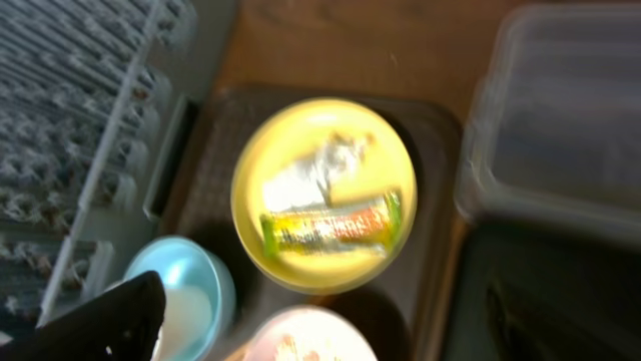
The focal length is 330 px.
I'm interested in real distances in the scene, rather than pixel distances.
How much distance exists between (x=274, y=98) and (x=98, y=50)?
0.29 m

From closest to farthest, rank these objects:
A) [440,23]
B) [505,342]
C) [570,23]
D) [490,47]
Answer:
1. [505,342]
2. [570,23]
3. [490,47]
4. [440,23]

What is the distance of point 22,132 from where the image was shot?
492 millimetres

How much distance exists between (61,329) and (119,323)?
0.051ft

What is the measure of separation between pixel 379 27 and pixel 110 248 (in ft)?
1.23

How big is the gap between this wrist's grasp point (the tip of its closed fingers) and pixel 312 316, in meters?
0.19

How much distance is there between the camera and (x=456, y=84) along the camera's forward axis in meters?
0.32

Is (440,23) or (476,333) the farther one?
(440,23)

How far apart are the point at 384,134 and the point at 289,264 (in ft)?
0.51

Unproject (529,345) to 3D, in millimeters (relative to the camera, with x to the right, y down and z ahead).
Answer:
(49, 38, 74)

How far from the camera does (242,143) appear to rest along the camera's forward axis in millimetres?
380

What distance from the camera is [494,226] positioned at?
0.907 ft

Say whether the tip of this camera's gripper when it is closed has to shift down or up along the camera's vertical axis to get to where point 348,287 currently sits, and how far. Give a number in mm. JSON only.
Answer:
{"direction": "down", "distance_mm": 66}

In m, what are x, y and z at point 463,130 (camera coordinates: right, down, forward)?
(0.137, -0.045, 0.305)

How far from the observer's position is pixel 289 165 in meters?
0.34

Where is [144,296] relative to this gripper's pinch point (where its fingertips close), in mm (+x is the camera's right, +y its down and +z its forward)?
(-47, -3, -7)

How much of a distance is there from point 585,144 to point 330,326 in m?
0.26

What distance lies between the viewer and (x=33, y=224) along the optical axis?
0.44m

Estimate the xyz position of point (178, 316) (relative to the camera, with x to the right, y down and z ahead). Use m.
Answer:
(-0.119, 0.118, 0.277)

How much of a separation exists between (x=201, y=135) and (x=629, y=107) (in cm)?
41.6

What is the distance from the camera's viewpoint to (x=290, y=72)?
0.39 metres

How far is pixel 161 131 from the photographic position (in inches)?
14.54

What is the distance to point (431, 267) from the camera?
0.937 ft

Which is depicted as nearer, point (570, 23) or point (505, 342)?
point (505, 342)

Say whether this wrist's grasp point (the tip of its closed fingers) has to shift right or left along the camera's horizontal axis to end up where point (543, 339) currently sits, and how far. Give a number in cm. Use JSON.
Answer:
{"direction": "right", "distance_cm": 4.8}

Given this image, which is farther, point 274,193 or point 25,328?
point 25,328

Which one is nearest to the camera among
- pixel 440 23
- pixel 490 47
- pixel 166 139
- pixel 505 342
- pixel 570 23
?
pixel 505 342
